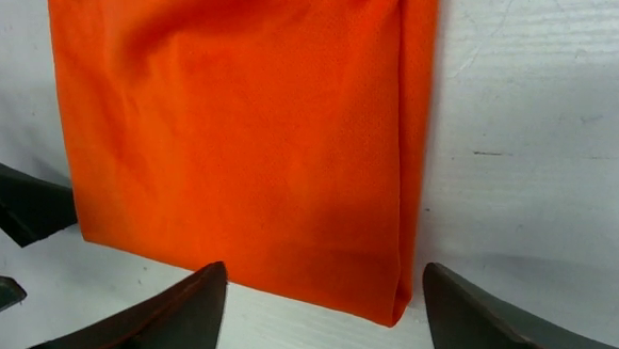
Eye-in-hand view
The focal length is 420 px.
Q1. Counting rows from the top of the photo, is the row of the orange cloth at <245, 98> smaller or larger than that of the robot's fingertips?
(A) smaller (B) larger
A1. A

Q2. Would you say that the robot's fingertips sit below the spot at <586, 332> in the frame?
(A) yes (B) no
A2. B

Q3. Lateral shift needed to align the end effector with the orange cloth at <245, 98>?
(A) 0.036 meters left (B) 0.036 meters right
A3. A

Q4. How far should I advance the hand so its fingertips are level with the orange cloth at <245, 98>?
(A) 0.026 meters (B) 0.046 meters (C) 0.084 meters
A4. C

